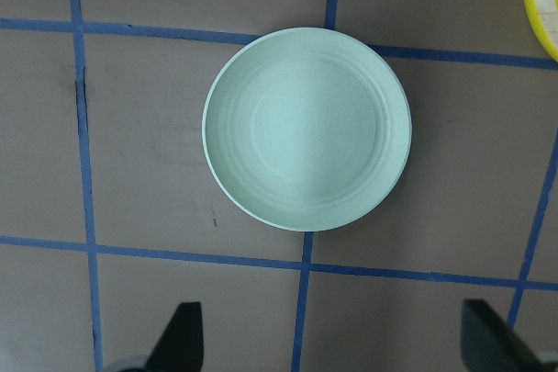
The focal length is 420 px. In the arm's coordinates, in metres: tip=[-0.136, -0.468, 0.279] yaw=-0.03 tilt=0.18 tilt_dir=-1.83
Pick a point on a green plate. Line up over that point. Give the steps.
Green plate: pixel (306, 128)
Spot straight below the gripper: (319, 139)
Error right in the image ≈ -0.012 m
Error up in the image ≈ 0.012 m
Image right, in the arm's axes = (cos(yaw), sin(yaw)) = (cos(-0.03), sin(-0.03)) = (1.000, -0.030)
Image up, in the arm's axes = (-sin(yaw), cos(yaw)) = (0.030, 1.000)
Move = error right * image right + error up * image up = -0.012 * (1.000, -0.030) + 0.012 * (0.030, 1.000) = (-0.012, 0.012) m
New position = tip + move = (-0.136, -0.468) + (-0.012, 0.012) = (-0.148, -0.456) m
Length of the move = sqrt((-0.012)^2 + 0.012^2) = 0.017 m
Lined up already (within 0.02 m)? 0.017 < 0.02, so yes
